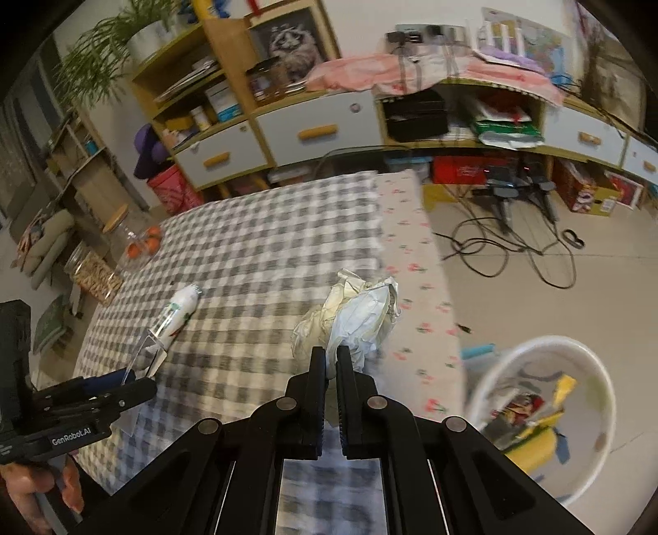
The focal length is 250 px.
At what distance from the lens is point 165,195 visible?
2.972ft

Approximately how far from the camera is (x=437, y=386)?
0.632 ft

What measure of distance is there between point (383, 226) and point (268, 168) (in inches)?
25.55

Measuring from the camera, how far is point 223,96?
59.3cm

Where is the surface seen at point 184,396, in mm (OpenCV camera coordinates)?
(-173, 126, 245)

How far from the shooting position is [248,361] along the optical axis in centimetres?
25.2

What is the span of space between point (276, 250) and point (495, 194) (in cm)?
64.1

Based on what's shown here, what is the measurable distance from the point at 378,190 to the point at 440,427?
0.36 meters

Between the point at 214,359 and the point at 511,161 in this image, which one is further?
the point at 511,161

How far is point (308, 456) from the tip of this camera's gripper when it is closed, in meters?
0.07

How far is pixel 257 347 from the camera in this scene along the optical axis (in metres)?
0.26

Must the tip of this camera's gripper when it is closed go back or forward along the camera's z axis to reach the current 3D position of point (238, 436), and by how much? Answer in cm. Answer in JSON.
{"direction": "back", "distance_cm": 6.5}

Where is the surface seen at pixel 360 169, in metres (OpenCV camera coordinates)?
(0.101, -0.406, 0.786)

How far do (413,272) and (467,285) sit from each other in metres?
0.39

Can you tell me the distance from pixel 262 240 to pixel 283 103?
53.3cm

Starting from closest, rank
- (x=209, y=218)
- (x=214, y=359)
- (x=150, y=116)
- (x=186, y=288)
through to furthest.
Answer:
(x=214, y=359) → (x=186, y=288) → (x=209, y=218) → (x=150, y=116)

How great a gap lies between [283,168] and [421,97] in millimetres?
519

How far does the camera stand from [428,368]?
0.20 metres

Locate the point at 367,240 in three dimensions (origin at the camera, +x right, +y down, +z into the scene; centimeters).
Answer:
(4.4, -6.0, 30.3)

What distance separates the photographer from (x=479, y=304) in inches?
20.79

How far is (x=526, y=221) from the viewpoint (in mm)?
613

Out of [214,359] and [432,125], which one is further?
[432,125]

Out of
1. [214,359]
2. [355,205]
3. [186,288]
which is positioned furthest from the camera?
[355,205]

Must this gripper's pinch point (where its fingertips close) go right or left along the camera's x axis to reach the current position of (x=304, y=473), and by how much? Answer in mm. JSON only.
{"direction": "left", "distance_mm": 23}

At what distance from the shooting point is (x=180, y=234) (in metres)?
0.45

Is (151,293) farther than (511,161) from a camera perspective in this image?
No

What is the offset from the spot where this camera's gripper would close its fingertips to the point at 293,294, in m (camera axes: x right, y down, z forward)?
(-0.043, -0.031, 0.157)
